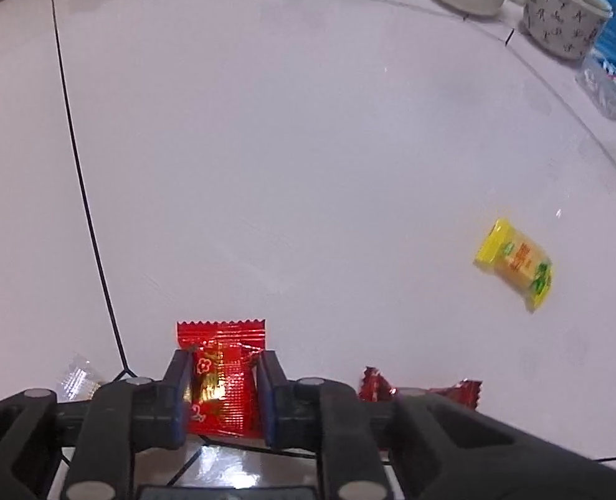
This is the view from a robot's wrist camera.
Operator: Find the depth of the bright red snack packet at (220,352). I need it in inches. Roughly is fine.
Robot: 6
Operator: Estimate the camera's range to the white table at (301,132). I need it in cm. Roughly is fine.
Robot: 26
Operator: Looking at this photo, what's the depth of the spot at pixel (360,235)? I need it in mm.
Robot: 230
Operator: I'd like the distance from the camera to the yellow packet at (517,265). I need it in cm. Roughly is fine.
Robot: 22
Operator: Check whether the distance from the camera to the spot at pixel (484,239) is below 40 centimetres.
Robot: Yep.
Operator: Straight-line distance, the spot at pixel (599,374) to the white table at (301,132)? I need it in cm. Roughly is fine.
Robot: 22
